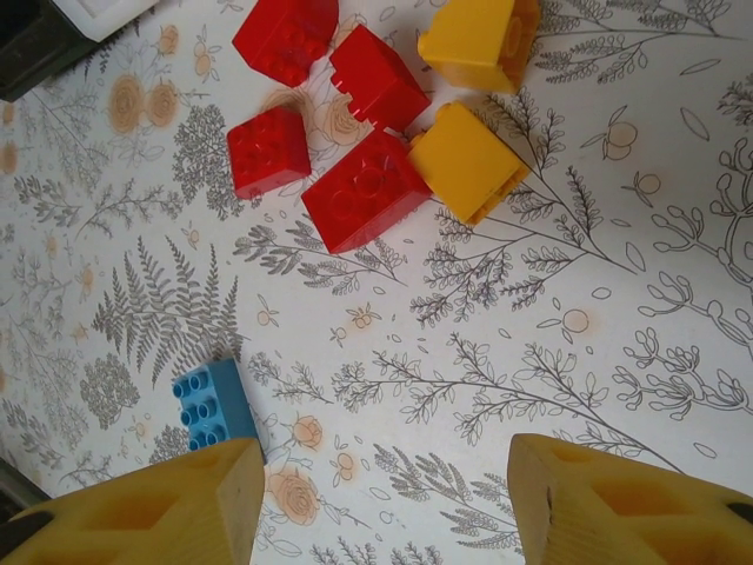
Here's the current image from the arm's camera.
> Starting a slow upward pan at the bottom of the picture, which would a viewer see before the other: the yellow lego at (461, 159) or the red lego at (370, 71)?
the yellow lego
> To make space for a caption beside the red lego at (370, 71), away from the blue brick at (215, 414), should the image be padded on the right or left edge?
right
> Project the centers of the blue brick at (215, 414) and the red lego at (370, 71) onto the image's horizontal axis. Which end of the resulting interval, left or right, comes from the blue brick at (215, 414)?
left
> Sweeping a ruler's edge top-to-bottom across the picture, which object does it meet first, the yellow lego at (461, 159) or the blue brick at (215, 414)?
the yellow lego
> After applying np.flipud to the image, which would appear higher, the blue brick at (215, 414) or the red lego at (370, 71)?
the blue brick
